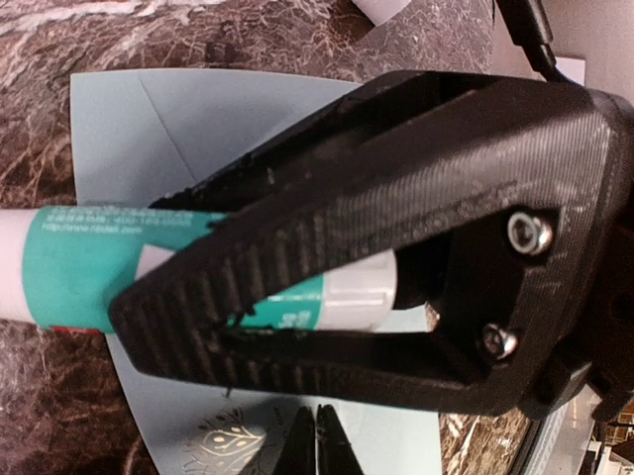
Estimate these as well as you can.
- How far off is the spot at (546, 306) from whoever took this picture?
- Approx. 4.5 cm.
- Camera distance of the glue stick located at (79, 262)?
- Approx. 4.4 cm.
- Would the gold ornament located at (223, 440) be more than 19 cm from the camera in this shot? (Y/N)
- N.
